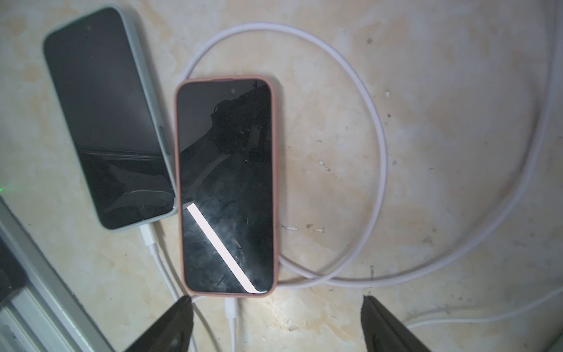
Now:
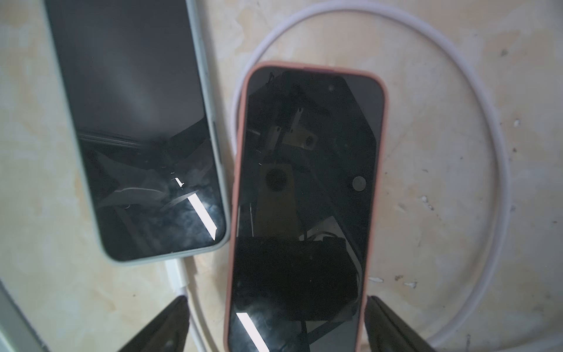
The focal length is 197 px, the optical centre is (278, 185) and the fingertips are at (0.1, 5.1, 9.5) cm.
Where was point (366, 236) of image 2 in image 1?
[272, 196]
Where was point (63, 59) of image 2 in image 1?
[62, 99]
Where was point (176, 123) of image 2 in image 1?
[144, 133]
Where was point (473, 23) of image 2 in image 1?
[341, 23]
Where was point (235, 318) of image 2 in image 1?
[187, 261]
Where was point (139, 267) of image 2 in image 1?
[126, 235]
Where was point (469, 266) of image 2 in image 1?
[364, 211]
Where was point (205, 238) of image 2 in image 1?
[163, 207]
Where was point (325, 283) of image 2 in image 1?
[248, 231]
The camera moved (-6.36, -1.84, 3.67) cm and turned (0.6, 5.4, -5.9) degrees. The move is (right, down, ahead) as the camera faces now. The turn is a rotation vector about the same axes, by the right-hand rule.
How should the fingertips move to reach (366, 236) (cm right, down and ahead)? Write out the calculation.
Same point in image 1: (272, 196)
Lens distortion: small
Without the rotation = (272, 196) rotated by (-0.6, -5.4, 5.9) degrees = (252, 197)
Parallax in x = 252 − 366 = -114 px
Pixels from centre = 252 − 278 = -26 px
Depth = (focal length × move right − pixels from centre × move ahead) / parallax = (197 × (-6.36) − (-26) × 3.67) / (-114) = (-1252.92 − (-95.42)) / (-114) = -1157.5 / (-114) = 10.2 cm
Right of the camera ≈ 4.5 cm
Down from the camera ≈ 2.4 cm
From the fingertips = (right, down, depth) − fingertips = (4.5, 2.4, 10.2) − (0.1, 5.1, 9.5) = (4.4, -2.7, 0.7) cm
Is that point where the fingertips would close? no
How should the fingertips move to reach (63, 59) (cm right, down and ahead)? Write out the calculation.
Same point in image 1: (62, 99)
Lens distortion: small
Without the rotation = (62, 99) rotated by (-0.6, -5.4, 5.9) degrees = (29, 66)
Parallax in x = 29 − 63 = -34 px
Pixels from centre = 29 − 278 = -249 px
Depth = (focal length × move right − pixels from centre × move ahead) / parallax = (197 × (-6.36) − (-249) × 3.67) / (-34) = (-1252.92 − (-913.83)) / (-34) = -339.09 / (-34) = 10.0 cm
Right of the camera ≈ -10.9 cm
Down from the camera ≈ -6.0 cm
From the fingertips = (right, down, depth) − fingertips = (-10.9, -6.0, 10.0) − (0.1, 5.1, 9.5) = (-11.0, -11.1, 0.5) cm
Is that point where the fingertips would close? no
